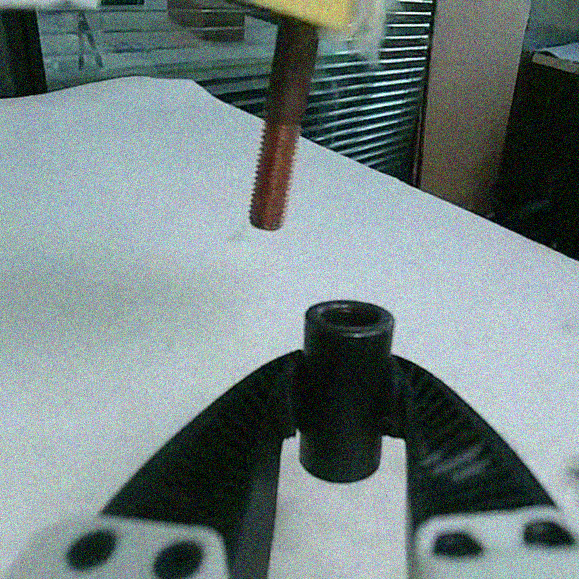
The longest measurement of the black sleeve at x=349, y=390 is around four centimetres.
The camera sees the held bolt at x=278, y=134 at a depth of twelve centimetres.
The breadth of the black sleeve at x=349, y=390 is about two centimetres.
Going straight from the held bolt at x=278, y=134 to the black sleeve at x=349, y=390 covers six centimetres.
